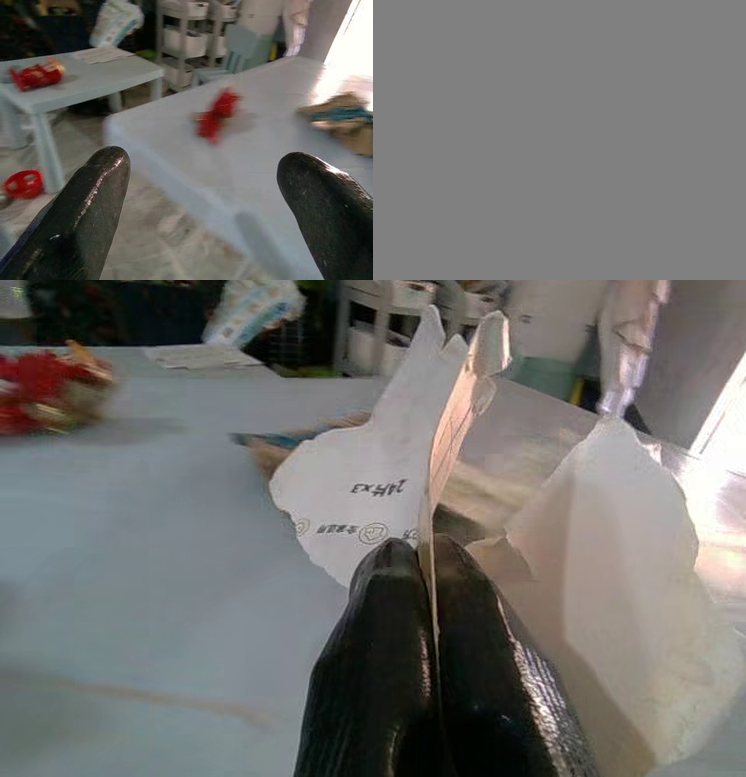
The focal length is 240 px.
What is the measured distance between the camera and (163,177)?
0.249 m

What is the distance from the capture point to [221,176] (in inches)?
9.66

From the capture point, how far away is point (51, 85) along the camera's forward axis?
3.186 ft

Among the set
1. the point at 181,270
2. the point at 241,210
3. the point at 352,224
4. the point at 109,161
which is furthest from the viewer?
the point at 181,270

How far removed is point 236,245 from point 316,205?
13.8 centimetres

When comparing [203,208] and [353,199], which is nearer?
[353,199]

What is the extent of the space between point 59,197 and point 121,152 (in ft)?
0.106

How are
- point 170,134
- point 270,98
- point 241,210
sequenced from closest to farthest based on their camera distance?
point 241,210
point 170,134
point 270,98

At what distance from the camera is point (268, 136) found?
322 mm

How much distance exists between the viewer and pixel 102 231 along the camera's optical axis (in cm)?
7.2

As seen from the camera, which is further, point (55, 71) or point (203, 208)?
point (55, 71)

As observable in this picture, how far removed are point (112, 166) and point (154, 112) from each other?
259 millimetres

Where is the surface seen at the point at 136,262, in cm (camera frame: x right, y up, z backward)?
(-19.2, -44.9, -88.1)

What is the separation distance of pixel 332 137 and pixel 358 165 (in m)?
0.060

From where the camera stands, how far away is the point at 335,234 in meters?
0.069

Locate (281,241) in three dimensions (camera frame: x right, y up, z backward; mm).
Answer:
(74, -80, -188)

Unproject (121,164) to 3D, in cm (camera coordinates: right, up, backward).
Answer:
(-2.5, -0.9, -8.9)

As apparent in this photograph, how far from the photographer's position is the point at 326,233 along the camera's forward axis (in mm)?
73

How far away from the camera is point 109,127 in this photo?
0.979 ft

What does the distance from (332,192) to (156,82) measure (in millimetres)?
1303

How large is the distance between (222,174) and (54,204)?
0.645ft

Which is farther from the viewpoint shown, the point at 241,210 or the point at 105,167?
the point at 241,210

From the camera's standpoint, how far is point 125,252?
908mm
